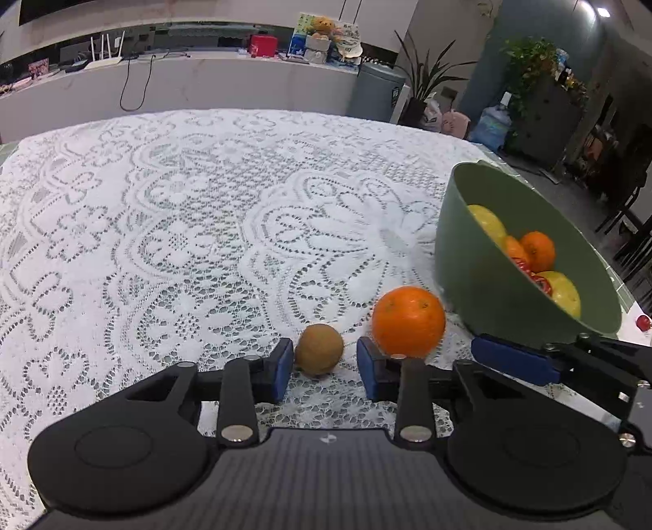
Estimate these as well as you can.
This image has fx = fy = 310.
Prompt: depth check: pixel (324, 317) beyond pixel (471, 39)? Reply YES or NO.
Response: NO

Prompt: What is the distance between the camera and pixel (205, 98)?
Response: Around 1.289 meters

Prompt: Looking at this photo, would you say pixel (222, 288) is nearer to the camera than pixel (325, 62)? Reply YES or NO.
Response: YES

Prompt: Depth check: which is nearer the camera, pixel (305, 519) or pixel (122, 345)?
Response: Pixel (305, 519)

